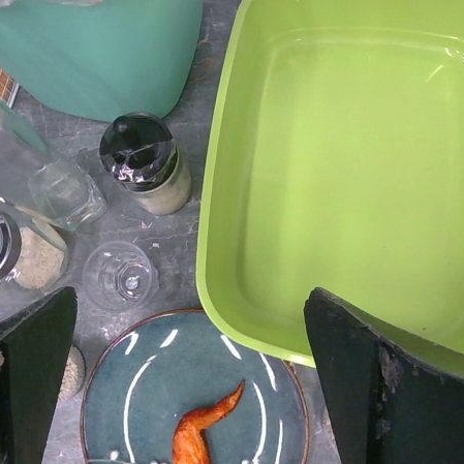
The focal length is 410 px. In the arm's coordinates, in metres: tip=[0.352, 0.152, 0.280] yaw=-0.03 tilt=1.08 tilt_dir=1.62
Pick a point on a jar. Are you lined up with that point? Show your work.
Jar: at (0, 250)
Going straight down, the gripper lands at: (223, 314)
Error right in the picture ≈ -0.184 m
Error up in the picture ≈ 0.055 m
Picture right, in the arm's axes = (cos(yaw), sin(yaw)) = (cos(-0.03), sin(-0.03)) = (1.000, -0.030)
Picture up, in the arm's axes = (-sin(yaw), cos(yaw)) = (0.030, 1.000)
Move = error right × picture right + error up × picture up = -0.184 × (1.000, -0.030) + 0.055 × (0.030, 1.000) = (-0.182, 0.061) m
Target = tip + move = (0.352, 0.152) + (-0.182, 0.061) = (0.170, 0.213) m
Distance to move = √((-0.182)² + 0.061²) = 0.192 m
Lined up (within 0.02 m)? 0.192 ≥ 0.02, so no
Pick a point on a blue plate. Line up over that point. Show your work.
Blue plate: at (172, 366)
Going straight down, the gripper lands at: (223, 314)
Error right in the picture ≈ -0.057 m
Error up in the picture ≈ -0.047 m
Picture right, in the arm's axes = (cos(yaw), sin(yaw)) = (cos(-0.03), sin(-0.03)) = (1.000, -0.030)
Picture up, in the arm's axes = (-sin(yaw), cos(yaw)) = (0.030, 1.000)
Move = error right × picture right + error up × picture up = -0.057 × (1.000, -0.030) + (-0.047) × (0.030, 1.000) = (-0.058, -0.045) m
Target = tip + move = (0.352, 0.152) + (-0.058, -0.045) = (0.294, 0.107) m
Distance to move = √((-0.058)² + (-0.045)²) = 0.073 m
Lined up to begin with (within 0.02 m)? 0.073 ≥ 0.02, so no
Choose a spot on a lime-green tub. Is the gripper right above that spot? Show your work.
Lime-green tub: at (365, 167)
Going straight down, the gripper lands at: (223, 314)
Error right in the picture ≈ 0.144 m
Error up in the picture ≈ 0.147 m
Picture right, in the arm's axes = (cos(yaw), sin(yaw)) = (cos(-0.03), sin(-0.03)) = (1.000, -0.030)
Picture up, in the arm's axes = (-sin(yaw), cos(yaw)) = (0.030, 1.000)
Move = error right × picture right + error up × picture up = 0.144 × (1.000, -0.030) + 0.147 × (0.030, 1.000) = (0.148, 0.143) m
Target = tip + move = (0.352, 0.152) + (0.148, 0.143) = (0.500, 0.295) m
Distance to move = √(0.148² + 0.143²) = 0.206 m
Lined up (within 0.02 m)? 0.206 ≥ 0.02, so no
